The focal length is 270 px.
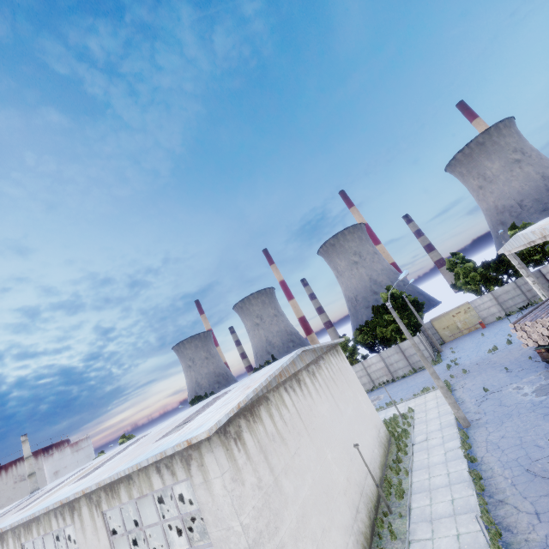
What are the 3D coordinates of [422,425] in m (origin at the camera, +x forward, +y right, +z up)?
(20.64, 11.13, -11.32)

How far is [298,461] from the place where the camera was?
11.6 m

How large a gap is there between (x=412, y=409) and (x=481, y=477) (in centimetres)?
1101

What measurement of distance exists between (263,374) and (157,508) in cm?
642

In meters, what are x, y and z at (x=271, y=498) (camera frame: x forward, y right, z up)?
(9.54, -0.10, -7.80)

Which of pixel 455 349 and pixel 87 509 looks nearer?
pixel 87 509

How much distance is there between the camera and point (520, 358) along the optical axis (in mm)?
23031

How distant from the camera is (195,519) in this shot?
2480cm

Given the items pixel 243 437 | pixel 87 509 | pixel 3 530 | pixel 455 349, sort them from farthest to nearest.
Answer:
pixel 455 349
pixel 3 530
pixel 87 509
pixel 243 437

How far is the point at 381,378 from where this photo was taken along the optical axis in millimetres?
37094

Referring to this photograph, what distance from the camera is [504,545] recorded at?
31.1ft

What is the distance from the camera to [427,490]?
1388 centimetres

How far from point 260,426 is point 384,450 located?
12904 mm

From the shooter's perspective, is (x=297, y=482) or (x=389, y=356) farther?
(x=389, y=356)

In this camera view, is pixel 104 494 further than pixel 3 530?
No

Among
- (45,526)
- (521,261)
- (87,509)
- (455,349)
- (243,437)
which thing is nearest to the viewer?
(243,437)

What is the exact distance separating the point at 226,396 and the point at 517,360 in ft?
80.0

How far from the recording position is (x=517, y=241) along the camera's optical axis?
22.4 m

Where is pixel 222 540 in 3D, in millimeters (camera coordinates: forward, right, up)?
(8438, -1595, -8187)

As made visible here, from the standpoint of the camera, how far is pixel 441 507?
40.7 ft

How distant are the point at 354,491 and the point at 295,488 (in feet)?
16.3

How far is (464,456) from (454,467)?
31.5 inches

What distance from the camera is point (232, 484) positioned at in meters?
8.70
